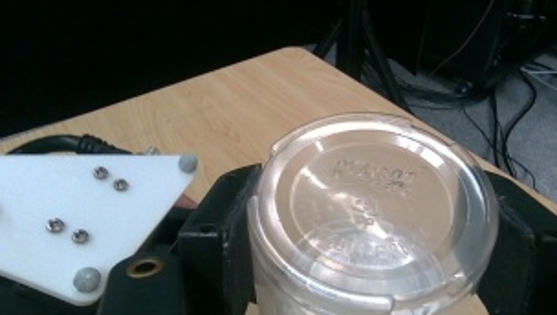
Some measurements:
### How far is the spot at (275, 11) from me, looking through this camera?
133.8 centimeters

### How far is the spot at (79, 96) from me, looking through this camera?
110.2 centimeters

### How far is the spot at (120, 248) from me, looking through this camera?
12.1 centimeters

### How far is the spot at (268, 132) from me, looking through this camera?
47.3 centimeters

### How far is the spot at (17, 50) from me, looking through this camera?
97.2 centimeters

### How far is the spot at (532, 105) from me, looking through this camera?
151.6 centimeters

